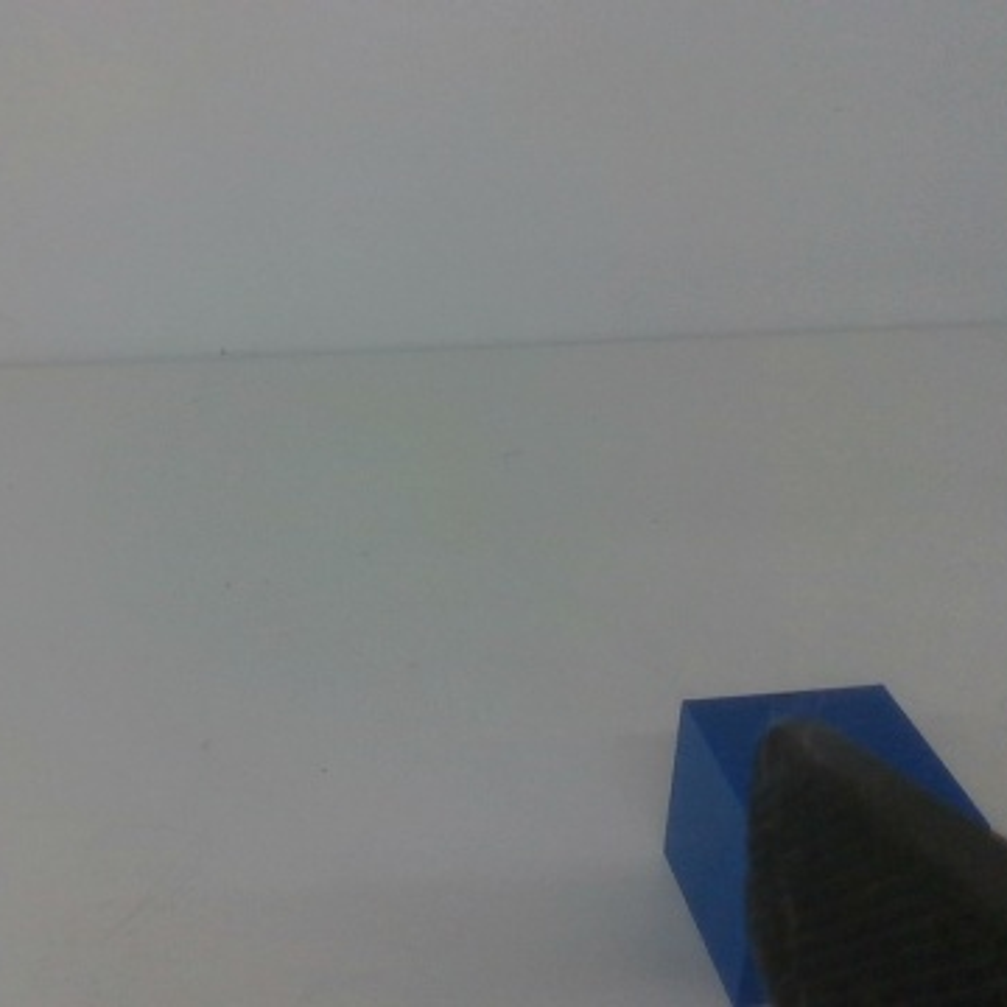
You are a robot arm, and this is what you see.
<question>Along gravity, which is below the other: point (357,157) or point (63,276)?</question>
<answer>Point (63,276)</answer>
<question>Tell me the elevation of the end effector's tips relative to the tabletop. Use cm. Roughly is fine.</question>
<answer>About 16 centimetres</answer>
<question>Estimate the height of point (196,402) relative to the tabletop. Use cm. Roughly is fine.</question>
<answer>About 0 centimetres</answer>
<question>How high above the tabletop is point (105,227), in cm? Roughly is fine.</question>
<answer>About 7 centimetres</answer>
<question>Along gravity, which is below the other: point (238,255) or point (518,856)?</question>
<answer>Point (518,856)</answer>
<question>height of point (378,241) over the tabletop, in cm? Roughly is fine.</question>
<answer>About 6 centimetres</answer>
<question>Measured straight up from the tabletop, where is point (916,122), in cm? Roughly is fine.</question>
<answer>About 10 centimetres</answer>
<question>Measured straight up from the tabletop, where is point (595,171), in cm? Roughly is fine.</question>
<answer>About 8 centimetres</answer>
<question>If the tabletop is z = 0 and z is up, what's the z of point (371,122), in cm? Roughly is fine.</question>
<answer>About 11 centimetres</answer>
